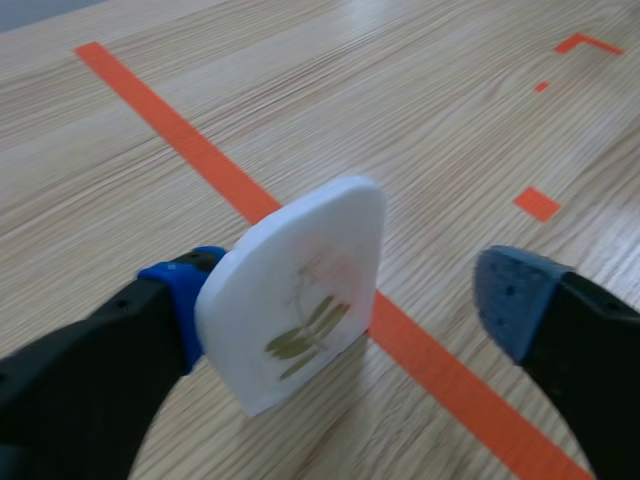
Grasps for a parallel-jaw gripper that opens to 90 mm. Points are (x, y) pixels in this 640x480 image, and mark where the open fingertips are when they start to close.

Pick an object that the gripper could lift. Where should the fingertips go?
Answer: [[155, 354], [413, 225]]

